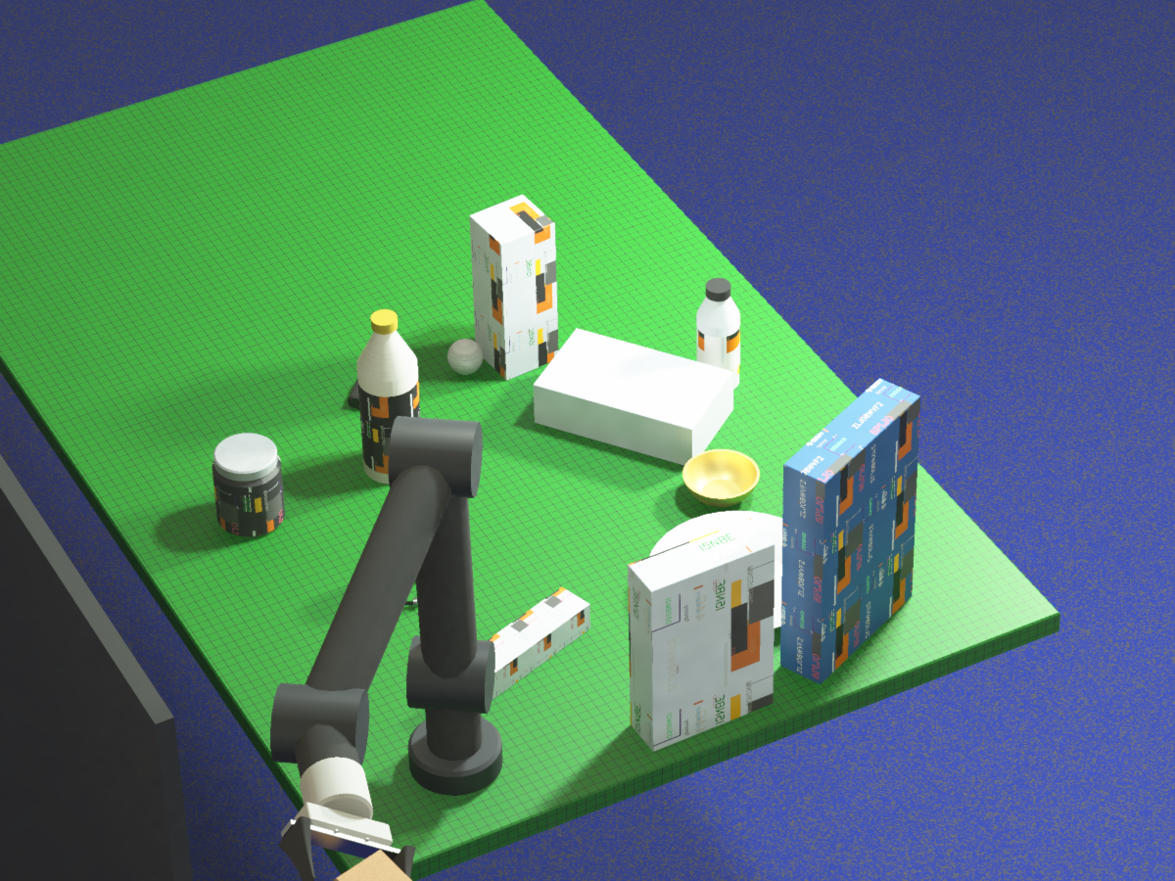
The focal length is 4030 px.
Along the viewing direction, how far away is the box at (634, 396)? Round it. Roughly 15ft
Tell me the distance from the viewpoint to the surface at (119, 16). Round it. Roughly 23ft
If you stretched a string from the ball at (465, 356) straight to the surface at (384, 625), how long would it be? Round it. Roughly 3ft
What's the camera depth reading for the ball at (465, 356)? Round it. Roughly 16ft
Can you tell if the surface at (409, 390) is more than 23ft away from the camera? No
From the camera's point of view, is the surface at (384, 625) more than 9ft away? Yes
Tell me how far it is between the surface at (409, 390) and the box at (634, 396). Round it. Roughly 1ft
